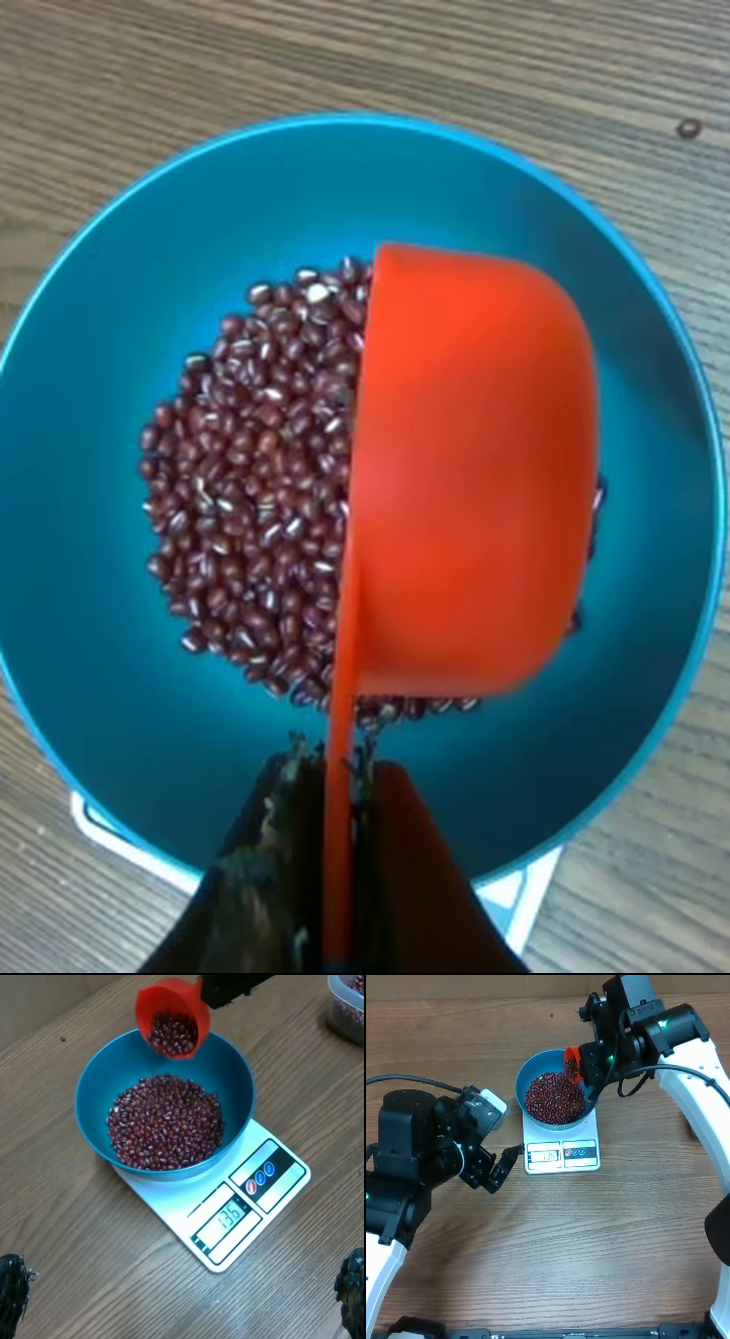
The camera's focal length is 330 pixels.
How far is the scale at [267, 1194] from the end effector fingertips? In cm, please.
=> 26.1
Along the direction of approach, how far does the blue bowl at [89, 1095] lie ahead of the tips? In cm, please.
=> 24.7
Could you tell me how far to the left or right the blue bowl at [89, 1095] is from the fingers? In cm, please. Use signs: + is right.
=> -9.7
